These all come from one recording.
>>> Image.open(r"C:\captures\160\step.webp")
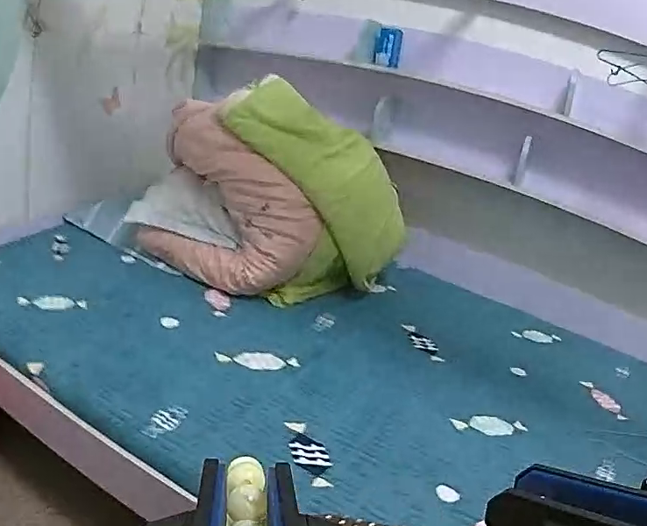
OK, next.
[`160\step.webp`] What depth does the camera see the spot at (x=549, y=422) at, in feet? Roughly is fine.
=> 4 feet
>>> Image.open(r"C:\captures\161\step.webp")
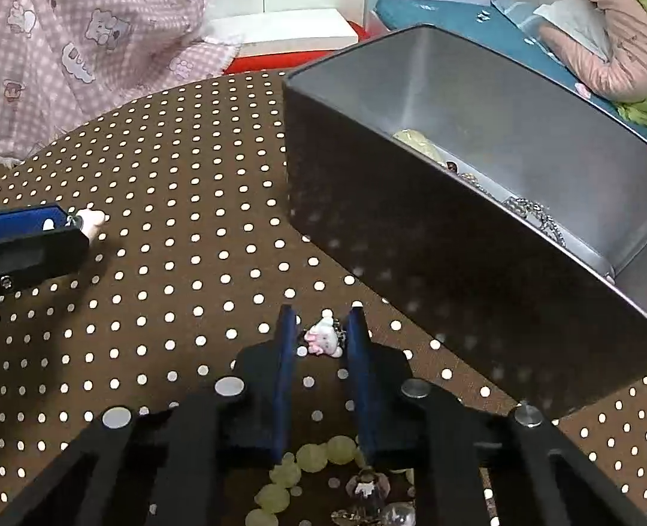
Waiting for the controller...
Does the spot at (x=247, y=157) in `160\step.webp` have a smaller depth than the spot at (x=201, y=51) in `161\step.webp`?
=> no
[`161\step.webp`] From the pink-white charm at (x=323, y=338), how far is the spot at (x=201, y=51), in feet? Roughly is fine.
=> 4 feet
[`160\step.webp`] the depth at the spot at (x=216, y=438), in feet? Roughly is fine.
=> 3 feet
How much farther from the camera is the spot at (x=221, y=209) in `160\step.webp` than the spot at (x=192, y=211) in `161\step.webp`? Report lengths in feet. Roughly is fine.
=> 4 feet
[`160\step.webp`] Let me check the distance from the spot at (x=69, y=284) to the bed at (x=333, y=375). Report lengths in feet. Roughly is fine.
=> 2 feet
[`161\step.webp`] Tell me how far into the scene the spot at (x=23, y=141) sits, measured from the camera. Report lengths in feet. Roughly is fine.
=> 2 feet
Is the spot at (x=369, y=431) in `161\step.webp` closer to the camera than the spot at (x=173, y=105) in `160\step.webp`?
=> yes
